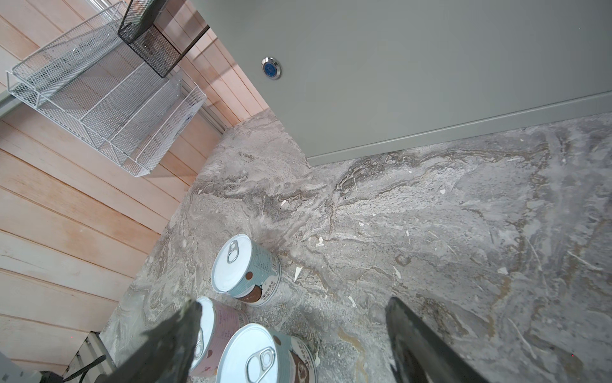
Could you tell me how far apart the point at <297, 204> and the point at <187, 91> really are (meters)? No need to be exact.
Roughly 0.67 m.

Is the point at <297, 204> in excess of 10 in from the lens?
yes

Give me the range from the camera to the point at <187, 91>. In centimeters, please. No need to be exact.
78 cm, roughly.

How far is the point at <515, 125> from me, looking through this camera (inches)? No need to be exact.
The point at <515, 125> sits about 9 in away.

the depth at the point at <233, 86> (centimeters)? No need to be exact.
Looks like 75 cm.

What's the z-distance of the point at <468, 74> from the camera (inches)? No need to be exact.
Roughly 8 in from the viewpoint.

